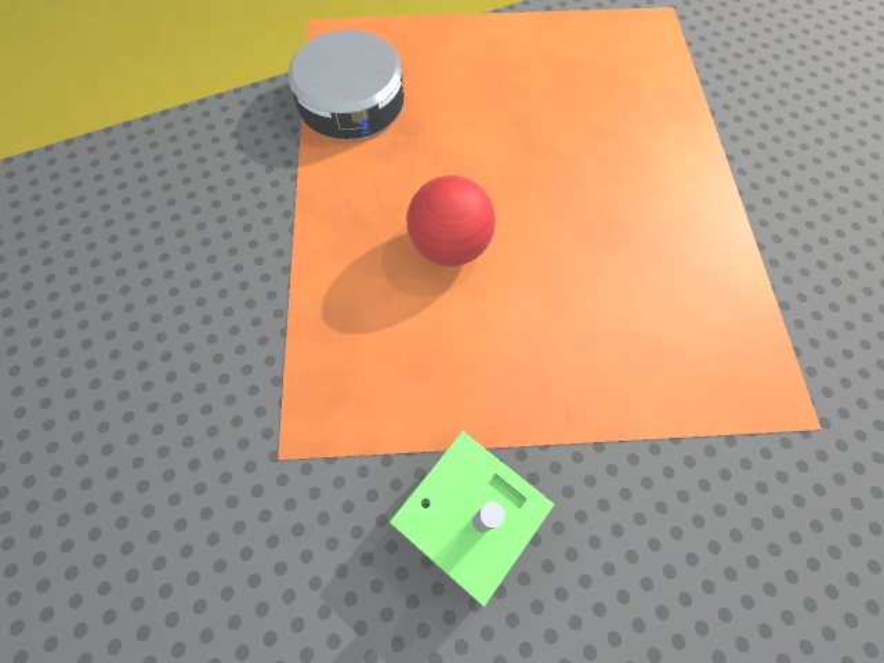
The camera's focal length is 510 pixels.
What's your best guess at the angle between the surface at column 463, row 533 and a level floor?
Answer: 0 deg
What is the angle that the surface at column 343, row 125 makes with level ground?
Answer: 90 deg
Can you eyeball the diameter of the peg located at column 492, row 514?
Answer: 0.4 in
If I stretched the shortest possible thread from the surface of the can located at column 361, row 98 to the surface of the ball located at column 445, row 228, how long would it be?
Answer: 3.3 in
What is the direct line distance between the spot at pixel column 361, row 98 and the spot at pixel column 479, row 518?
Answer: 11.7 in
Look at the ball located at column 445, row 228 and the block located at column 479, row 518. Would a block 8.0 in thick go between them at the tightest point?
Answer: no
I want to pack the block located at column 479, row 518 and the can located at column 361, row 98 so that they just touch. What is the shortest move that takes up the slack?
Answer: 9.5 in
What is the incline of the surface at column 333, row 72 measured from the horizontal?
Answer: 0 deg
